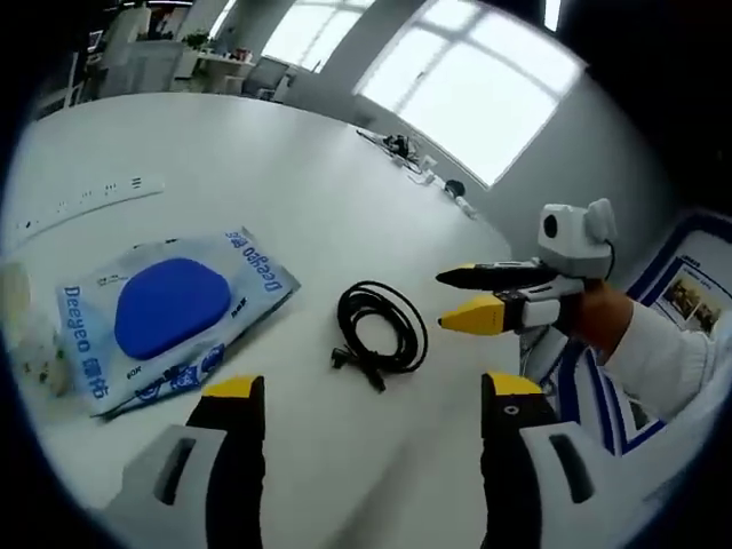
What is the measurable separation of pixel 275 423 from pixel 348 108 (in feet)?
8.93

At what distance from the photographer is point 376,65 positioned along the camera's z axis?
182.5 cm

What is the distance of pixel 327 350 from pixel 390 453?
116 mm

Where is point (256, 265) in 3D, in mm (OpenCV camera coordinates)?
(-106, -5, 202)

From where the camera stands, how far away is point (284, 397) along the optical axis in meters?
0.16

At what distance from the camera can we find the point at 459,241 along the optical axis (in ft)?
2.32

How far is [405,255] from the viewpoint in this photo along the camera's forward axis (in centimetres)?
43.7

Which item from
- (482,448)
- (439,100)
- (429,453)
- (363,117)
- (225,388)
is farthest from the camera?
(363,117)

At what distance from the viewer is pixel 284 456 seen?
0.13 metres

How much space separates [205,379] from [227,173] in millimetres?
308

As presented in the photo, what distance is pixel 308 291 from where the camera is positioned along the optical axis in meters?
0.25

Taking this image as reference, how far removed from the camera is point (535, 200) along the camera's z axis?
1597 mm

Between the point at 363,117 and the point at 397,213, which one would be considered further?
the point at 363,117

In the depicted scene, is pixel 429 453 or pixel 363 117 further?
pixel 363 117

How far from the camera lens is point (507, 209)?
5.758ft

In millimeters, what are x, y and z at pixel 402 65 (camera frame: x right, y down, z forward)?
(287, -2063, 1745)

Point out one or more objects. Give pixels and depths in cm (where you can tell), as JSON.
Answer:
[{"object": "white power strip", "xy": [87, 198]}, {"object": "white table", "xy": [286, 184], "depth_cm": 37.6}, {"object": "crumpled clear wrapper", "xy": [29, 343]}, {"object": "coiled black cable", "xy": [382, 329]}]

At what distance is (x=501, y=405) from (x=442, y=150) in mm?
2190
